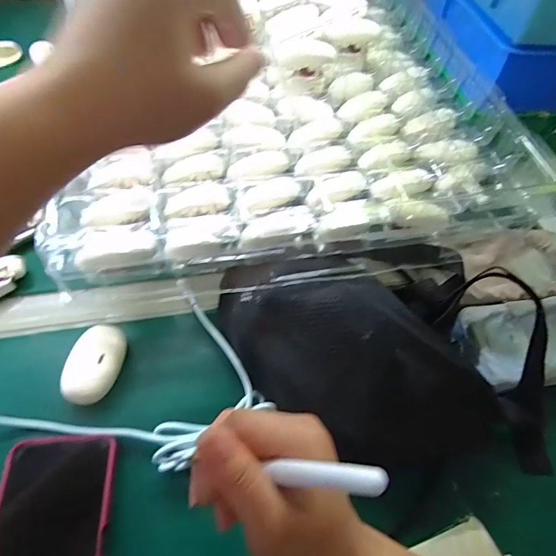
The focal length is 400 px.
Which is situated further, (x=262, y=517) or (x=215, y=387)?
(x=215, y=387)

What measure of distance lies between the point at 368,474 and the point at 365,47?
492 millimetres

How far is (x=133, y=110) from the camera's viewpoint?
18.4 cm

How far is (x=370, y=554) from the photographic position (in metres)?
0.212

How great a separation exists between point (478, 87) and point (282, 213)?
284mm

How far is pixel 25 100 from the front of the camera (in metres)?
0.158

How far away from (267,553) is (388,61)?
0.500 m

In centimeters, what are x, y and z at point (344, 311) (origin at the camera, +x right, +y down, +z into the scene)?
(5.2, 2.7, 31.5)

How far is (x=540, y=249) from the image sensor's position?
17.55 inches

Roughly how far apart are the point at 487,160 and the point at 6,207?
438mm

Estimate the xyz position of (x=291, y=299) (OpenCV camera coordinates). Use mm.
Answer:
(11, 18, 341)

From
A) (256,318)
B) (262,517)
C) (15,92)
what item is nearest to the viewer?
(15,92)

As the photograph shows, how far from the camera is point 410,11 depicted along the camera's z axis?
0.548m

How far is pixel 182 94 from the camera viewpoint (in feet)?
0.620

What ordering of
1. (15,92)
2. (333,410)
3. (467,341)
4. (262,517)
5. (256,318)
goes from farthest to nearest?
(467,341) > (256,318) > (333,410) > (262,517) > (15,92)

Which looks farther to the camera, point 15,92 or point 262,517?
point 262,517

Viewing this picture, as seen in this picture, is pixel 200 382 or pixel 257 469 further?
pixel 200 382

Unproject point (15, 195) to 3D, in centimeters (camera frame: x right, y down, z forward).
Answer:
(-11.2, -3.5, 17.1)

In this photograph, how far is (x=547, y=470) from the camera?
343 mm

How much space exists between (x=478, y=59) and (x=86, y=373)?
0.523 metres

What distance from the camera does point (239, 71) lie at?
202 mm

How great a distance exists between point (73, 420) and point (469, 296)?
38.5 cm

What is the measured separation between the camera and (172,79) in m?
0.184
